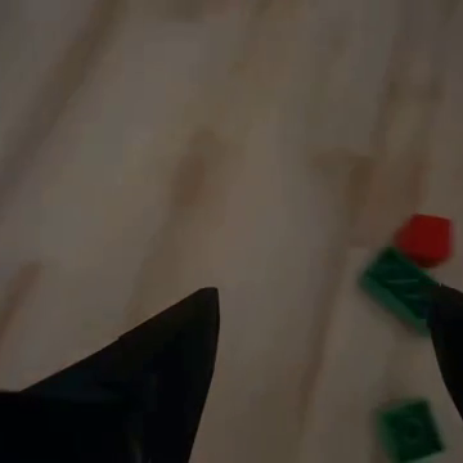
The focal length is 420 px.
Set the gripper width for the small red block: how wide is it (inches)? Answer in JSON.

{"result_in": 1.6}

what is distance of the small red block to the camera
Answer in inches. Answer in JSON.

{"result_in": 11.4}

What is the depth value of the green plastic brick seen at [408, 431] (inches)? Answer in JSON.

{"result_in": 10.1}

